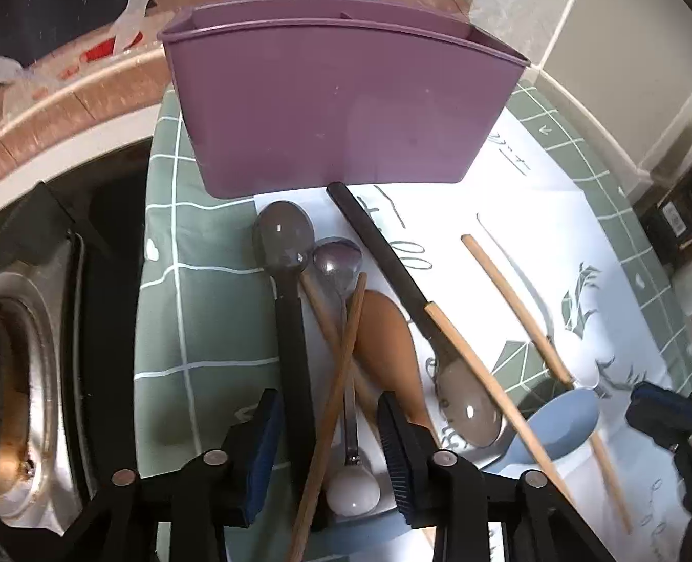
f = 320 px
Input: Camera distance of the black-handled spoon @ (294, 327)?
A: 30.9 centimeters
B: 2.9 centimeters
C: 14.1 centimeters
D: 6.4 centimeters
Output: C: 14.1 centimeters
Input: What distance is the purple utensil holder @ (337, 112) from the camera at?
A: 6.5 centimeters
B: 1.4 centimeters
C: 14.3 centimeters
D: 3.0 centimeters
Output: C: 14.3 centimeters
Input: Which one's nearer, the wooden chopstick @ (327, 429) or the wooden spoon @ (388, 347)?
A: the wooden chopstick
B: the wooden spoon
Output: A: the wooden chopstick
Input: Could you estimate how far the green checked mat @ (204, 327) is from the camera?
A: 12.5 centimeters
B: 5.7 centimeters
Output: A: 12.5 centimeters
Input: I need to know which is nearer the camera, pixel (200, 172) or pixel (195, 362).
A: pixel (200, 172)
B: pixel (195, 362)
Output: B: pixel (195, 362)
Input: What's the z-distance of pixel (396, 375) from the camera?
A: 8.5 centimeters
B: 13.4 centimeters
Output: B: 13.4 centimeters
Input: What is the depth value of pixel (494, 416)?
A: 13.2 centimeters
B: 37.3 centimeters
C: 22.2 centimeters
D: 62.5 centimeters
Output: A: 13.2 centimeters
